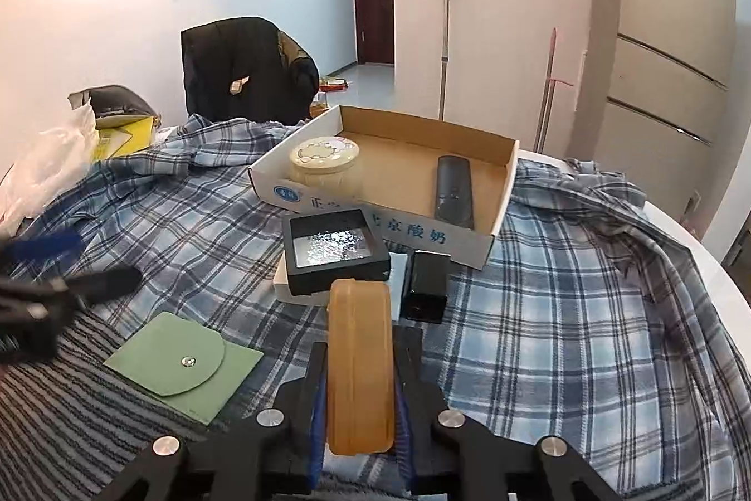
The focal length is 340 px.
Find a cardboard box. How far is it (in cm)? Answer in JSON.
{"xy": [400, 148], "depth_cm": 40.9}
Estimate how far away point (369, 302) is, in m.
0.112
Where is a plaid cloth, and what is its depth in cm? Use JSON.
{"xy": [589, 334], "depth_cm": 21.4}
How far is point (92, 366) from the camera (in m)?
0.170
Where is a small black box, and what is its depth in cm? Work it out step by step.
Pixel: (425, 286)
Endpoints: (421, 321), (430, 252)
Apparent size = √((430 − 421)² + (321 − 252)²) = 70 px
True size ≈ 4.9 cm
Depth = focal length × true size / apparent size = 340 × 4.9 / 70 = 23.8 cm
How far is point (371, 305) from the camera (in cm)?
11.2
